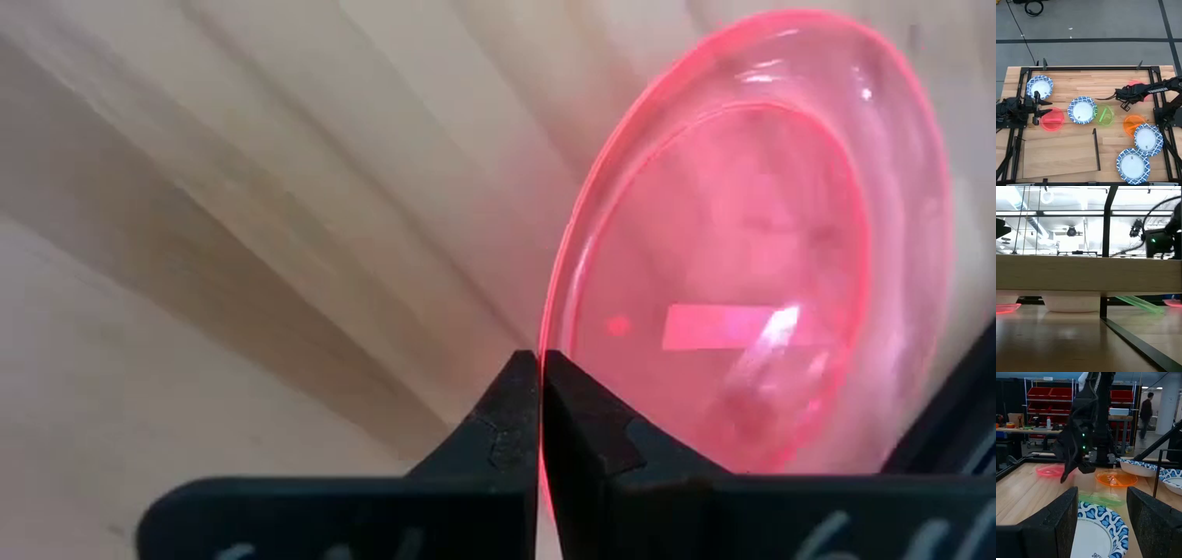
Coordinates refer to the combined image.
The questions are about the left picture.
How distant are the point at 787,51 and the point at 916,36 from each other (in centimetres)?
6.7

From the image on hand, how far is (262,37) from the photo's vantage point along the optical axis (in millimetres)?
95

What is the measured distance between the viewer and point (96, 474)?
0.096 metres

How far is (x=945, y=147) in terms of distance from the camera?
6.96 inches

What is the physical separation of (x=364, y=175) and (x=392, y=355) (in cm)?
4.0

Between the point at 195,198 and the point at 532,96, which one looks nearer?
the point at 195,198

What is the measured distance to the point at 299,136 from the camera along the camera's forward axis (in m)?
0.100

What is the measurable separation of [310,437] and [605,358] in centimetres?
7.1

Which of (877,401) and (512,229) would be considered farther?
(877,401)

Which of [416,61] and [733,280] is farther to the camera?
[733,280]

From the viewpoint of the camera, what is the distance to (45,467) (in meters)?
0.093

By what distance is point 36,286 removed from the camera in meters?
0.088

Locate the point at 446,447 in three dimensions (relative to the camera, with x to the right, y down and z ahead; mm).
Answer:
(-6, 21, 65)

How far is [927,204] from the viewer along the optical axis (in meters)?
0.168

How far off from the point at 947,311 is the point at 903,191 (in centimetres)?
6.3

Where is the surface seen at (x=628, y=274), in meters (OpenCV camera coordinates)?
(0.033, -0.002, 0.125)

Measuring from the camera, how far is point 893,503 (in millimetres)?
35
